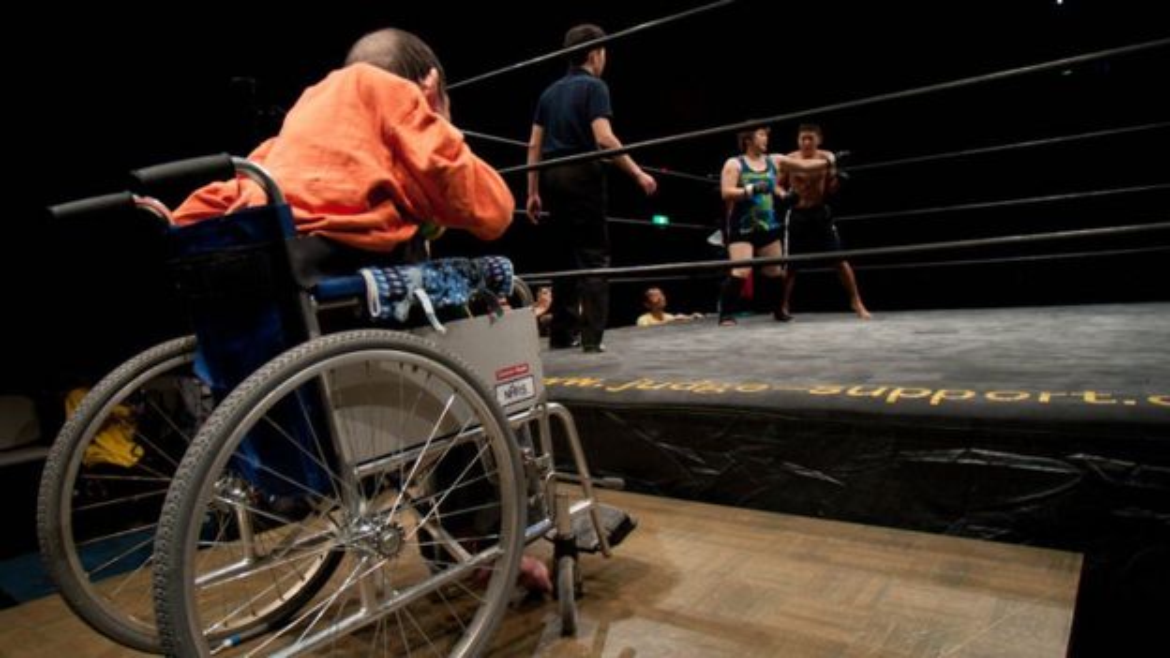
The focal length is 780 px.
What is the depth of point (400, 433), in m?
1.65
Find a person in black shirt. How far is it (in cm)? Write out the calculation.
Location: (578, 190)
Opposite edges: (578, 29), (585, 351)
Size in pixels = √((585 − 578)² + (351 − 29)²) = 322 px
Real size ≈ 157.5 cm
Distance from the camera = focal length × real size ÷ size in pixels = 780 × 157.5 ÷ 322 = 381.5 cm
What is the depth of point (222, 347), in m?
1.57
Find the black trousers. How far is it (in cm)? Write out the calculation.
Location: (576, 250)
Opposite edges: (572, 165), (582, 343)
Size in pixels = √((582 − 572)² + (343 − 165)²) = 178 px
Real size ≈ 87.7 cm
Distance from the camera = focal length × real size ÷ size in pixels = 780 × 87.7 ÷ 178 = 384.3 cm
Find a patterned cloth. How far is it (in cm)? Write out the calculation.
Location: (434, 285)
Opposite edges: (366, 295), (510, 274)
Size in pixels = √((510 − 366)² + (295 − 274)²) = 146 px
Real size ≈ 32.0 cm
Distance from the camera = focal length × real size ÷ size in pixels = 780 × 32.0 ÷ 146 = 171.0 cm
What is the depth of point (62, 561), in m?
1.63
